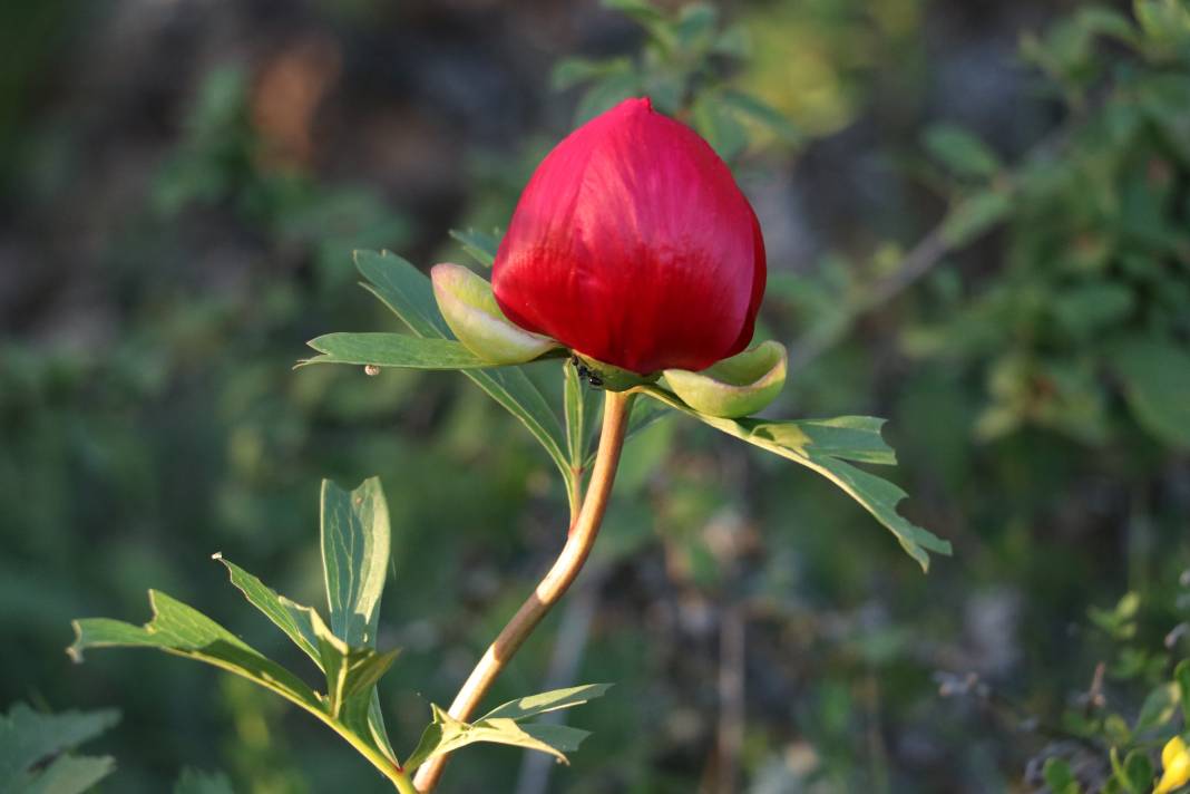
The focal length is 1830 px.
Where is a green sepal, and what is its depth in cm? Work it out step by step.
Pixel: (734, 383)
Edges: (680, 397), (787, 367)
Size in the image = √((787 − 680)² + (397 − 367)²) = 111 px
True size ≈ 2.1 cm
Depth = focal length × true size / size in the image = 1830 × 2.1 / 111 = 34.6 cm
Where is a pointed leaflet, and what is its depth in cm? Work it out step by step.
Pixel: (241, 662)
Edges: (74, 621), (386, 738)
Size in the image = √((386 − 74)² + (738 − 621)²) = 333 px
True size ≈ 6.4 cm
Depth = focal length × true size / size in the image = 1830 × 6.4 / 333 = 35.2 cm
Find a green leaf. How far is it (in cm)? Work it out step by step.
Pixel: (832, 462)
Edges: (649, 386), (948, 543)
Size in the image = √((948 − 649)² + (543 − 386)²) = 338 px
True size ≈ 6.4 cm
Depth = focal length × true size / size in the image = 1830 × 6.4 / 338 = 34.7 cm
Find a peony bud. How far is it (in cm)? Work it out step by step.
Pixel: (633, 247)
Edges: (538, 171), (750, 339)
Size in the image = √((750 − 538)² + (339 − 171)²) = 270 px
True size ≈ 5.1 cm
Depth = focal length × true size / size in the image = 1830 × 5.1 / 270 = 34.6 cm
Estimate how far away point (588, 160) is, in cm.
34.3
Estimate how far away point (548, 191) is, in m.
0.347
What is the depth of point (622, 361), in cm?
34.8
